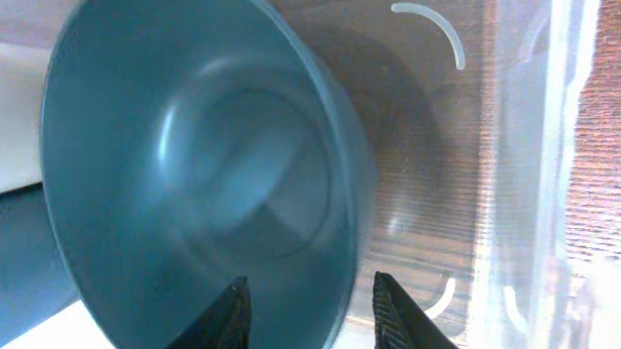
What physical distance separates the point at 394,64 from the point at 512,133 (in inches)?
2.15

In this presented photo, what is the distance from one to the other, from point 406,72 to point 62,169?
0.527 ft

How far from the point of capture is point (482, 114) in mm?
130

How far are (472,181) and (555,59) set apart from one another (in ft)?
0.17

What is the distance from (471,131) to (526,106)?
21 millimetres

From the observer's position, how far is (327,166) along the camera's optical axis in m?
0.15

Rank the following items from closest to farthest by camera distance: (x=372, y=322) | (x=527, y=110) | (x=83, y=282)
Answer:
(x=527, y=110) < (x=83, y=282) < (x=372, y=322)

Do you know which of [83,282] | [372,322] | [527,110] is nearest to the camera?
[527,110]

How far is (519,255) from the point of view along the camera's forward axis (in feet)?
0.44

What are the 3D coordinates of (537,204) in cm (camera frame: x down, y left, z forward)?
(1.2, -8.8, 12.8)

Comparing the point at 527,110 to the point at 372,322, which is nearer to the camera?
the point at 527,110

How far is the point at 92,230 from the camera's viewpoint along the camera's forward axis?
0.509 feet

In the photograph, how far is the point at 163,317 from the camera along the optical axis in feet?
0.50

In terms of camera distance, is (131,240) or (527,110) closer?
(527,110)

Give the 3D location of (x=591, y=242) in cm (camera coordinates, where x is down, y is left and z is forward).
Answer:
(2.5, -10.4, 12.3)

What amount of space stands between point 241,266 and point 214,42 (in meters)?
0.11

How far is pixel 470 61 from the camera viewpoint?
0.13m

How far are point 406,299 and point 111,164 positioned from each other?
153 mm

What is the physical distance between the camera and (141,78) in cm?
15.2

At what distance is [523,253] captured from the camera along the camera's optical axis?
5.27 inches

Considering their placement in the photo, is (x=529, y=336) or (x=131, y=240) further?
(x=131, y=240)

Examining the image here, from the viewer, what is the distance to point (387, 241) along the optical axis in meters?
0.16

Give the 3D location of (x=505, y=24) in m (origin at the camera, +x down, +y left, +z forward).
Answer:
(-0.056, -0.073, 0.122)
